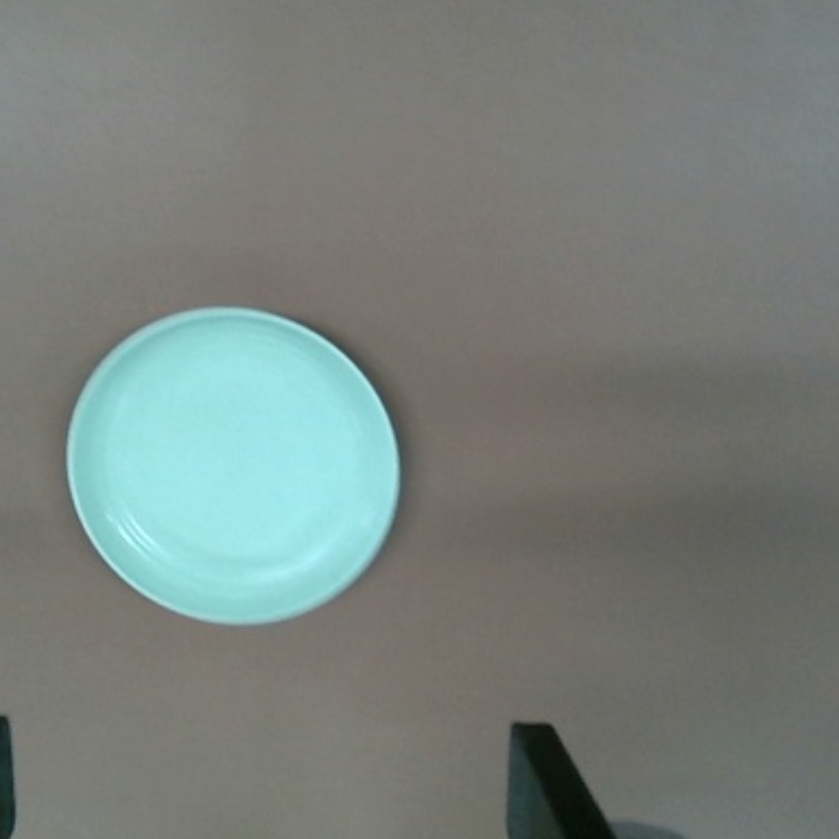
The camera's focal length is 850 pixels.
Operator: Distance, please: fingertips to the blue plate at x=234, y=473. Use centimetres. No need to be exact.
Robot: 37 cm
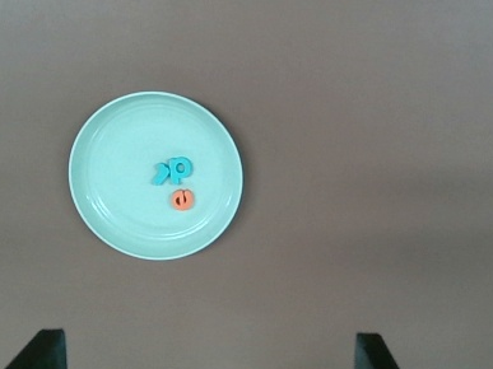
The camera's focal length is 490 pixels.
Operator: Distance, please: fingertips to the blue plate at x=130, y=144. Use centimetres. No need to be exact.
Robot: 44 cm
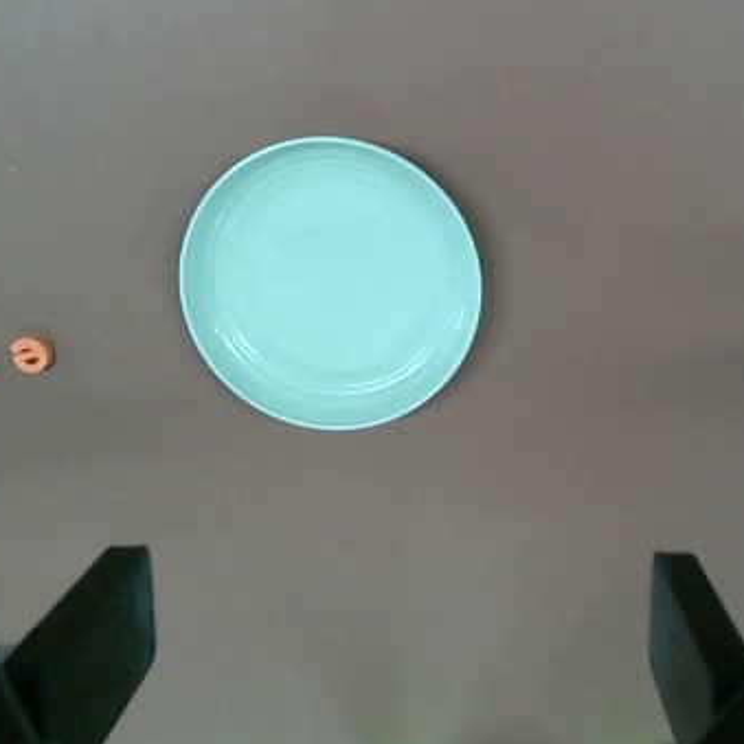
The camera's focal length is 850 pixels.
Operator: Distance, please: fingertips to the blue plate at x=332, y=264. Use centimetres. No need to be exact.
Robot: 42 cm
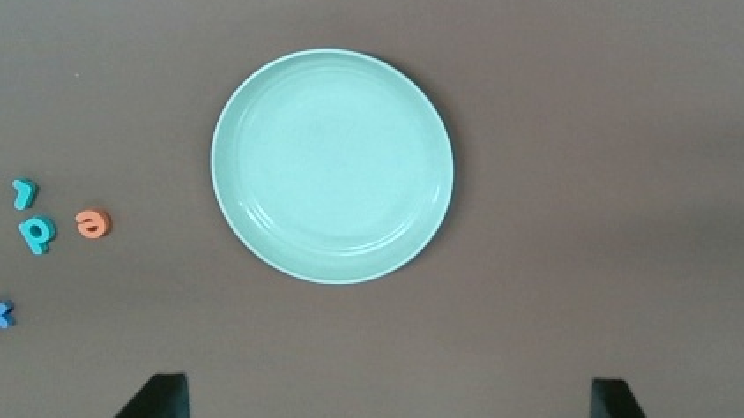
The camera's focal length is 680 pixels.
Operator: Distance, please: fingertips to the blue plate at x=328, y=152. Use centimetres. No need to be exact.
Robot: 42 cm
